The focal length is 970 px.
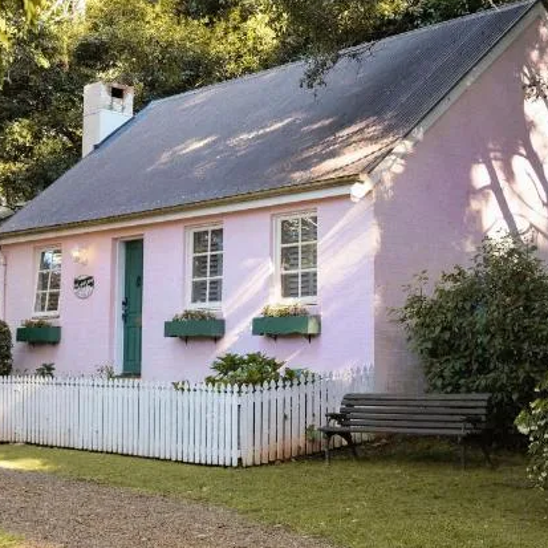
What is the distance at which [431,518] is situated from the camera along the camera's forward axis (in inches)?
338

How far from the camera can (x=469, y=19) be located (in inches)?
673

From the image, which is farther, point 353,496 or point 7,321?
point 7,321

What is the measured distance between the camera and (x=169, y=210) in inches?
633

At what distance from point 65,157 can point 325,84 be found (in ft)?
36.9

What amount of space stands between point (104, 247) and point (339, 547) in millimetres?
11324

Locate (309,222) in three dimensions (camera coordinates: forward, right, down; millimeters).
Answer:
(14602, 537, -780)

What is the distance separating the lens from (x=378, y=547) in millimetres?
7390

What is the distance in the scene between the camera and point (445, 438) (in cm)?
1288

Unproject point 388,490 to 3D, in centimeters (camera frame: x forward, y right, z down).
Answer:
(1007, 116, 220)

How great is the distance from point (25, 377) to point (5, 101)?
13.5 metres

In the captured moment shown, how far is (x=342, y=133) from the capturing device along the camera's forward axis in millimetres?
15198

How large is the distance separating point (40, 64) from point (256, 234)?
12590 millimetres

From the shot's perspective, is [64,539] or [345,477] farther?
[345,477]

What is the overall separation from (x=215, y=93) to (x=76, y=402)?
9265mm

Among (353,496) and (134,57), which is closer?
(353,496)

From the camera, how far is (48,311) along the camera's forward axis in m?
19.2

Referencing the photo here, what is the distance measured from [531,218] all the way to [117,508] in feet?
32.8

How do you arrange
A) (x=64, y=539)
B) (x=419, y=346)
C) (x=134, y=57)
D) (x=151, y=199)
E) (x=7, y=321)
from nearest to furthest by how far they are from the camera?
(x=64, y=539), (x=419, y=346), (x=151, y=199), (x=7, y=321), (x=134, y=57)

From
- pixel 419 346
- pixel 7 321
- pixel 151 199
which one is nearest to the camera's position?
pixel 419 346

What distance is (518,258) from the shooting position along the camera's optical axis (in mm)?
13142

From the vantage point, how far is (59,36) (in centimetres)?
2583

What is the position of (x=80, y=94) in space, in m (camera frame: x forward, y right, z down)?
(26.63, -5.39, -4.99)
